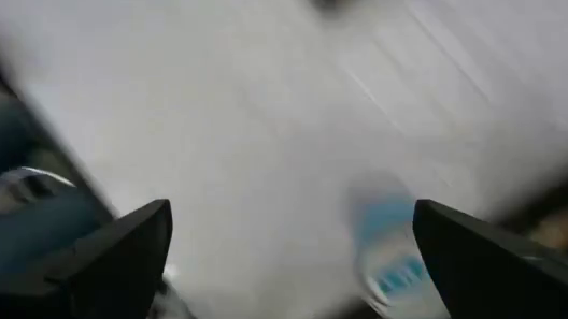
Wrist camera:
> Is the surface at (x=458, y=0) located more distant from the camera compared to the blue can at (x=396, y=259)? (Y/N)
Y
> Judging from the image, how far is the surface at (x=378, y=165) from the blue can at (x=396, y=259)? In inches, please. A rough figure will do. Spell it out.
Five inches
> which is nearer, the surface at (x=472, y=275) or the surface at (x=543, y=58)
The surface at (x=472, y=275)
